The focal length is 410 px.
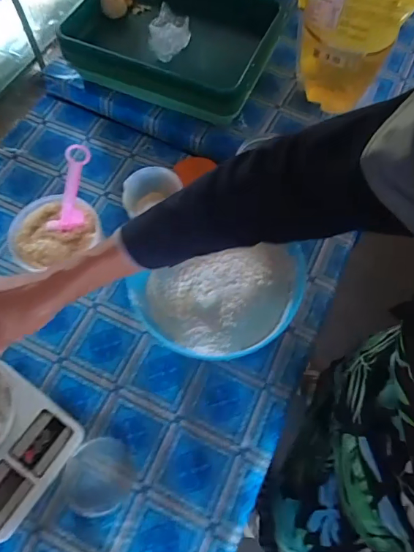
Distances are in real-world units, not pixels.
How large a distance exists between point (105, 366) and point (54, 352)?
0.082 meters

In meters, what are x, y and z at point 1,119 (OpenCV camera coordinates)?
(-0.731, -0.565, 1.467)

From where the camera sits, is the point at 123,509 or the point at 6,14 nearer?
the point at 123,509

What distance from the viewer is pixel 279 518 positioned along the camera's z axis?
2.393 ft

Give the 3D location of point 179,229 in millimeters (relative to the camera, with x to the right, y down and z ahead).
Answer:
(-27, -48, 407)

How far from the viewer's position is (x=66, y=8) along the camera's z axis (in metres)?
1.458

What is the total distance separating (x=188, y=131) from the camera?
2.507 feet

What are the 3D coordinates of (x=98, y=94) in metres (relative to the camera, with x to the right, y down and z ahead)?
(-0.212, -0.358, 0.795)

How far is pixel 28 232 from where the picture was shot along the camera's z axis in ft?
2.001

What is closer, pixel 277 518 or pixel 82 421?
pixel 82 421

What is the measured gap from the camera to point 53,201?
625 millimetres

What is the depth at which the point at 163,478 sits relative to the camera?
0.577 meters

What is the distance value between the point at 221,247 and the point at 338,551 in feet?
1.388

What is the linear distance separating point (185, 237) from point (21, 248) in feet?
0.984

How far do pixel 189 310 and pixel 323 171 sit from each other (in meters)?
0.325

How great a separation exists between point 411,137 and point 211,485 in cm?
50.1

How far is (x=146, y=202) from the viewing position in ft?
2.328

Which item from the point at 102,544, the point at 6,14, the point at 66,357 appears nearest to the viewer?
the point at 102,544

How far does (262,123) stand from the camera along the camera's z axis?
2.480 feet

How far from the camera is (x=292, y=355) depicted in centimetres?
63.4

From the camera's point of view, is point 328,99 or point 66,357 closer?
point 66,357

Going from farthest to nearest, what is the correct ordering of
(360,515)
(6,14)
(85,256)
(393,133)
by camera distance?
(6,14) → (360,515) → (85,256) → (393,133)

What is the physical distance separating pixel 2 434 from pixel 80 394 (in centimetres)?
10.7
